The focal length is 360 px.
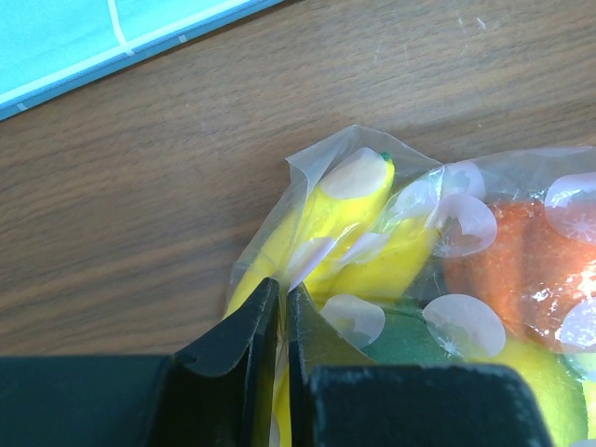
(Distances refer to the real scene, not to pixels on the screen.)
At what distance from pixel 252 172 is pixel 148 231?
6.3cm

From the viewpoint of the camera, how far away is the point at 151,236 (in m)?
0.188

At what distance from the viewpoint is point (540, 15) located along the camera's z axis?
0.548 feet

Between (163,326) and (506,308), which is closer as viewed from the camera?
(506,308)

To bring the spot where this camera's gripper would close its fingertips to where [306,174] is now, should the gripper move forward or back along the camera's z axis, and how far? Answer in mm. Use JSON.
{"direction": "forward", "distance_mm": 22}

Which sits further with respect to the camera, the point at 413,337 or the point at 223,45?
the point at 223,45

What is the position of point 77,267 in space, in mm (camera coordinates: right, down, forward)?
(-120, 22, 191)

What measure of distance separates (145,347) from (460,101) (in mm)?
212

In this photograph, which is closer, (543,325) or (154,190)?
(543,325)

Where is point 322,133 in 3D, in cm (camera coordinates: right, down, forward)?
(0.9, -4.5, 17.8)

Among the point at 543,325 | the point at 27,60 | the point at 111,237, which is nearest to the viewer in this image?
the point at 543,325

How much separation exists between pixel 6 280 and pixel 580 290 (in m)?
0.268

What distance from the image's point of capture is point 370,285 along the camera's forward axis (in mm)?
148

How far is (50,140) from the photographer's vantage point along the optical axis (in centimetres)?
17.5

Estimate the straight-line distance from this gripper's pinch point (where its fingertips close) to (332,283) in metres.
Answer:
0.020

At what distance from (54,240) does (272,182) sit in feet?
0.388

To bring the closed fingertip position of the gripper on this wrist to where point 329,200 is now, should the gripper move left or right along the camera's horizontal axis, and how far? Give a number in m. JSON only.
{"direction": "right", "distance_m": 0.018}

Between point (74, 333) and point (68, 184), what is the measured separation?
0.084m

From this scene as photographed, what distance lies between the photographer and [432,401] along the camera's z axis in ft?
0.102

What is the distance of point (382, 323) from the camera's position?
5.44 inches

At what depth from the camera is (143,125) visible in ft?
0.572

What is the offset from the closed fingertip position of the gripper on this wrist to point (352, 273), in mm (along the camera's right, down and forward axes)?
(28, -5, 1)

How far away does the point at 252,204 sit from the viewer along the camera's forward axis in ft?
0.608

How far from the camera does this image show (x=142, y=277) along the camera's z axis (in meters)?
0.194

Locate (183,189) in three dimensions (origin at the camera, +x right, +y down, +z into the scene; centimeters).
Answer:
(-6.0, -1.9, 18.3)

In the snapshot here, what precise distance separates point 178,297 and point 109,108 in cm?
10.1

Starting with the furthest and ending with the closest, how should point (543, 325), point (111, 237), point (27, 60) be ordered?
point (111, 237) > point (27, 60) > point (543, 325)
